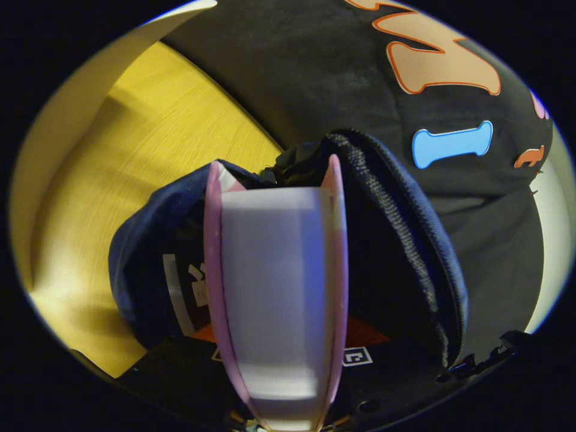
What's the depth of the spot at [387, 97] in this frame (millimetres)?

Its depth is about 252 millimetres.

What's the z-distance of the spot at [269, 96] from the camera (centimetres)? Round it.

Around 31 centimetres.

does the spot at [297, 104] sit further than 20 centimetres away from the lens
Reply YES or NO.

YES

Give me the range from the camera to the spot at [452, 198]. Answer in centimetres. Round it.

33 centimetres or so.

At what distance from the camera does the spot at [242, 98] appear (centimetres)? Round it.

Estimated at 33 centimetres.

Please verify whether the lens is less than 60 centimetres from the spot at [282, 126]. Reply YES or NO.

YES

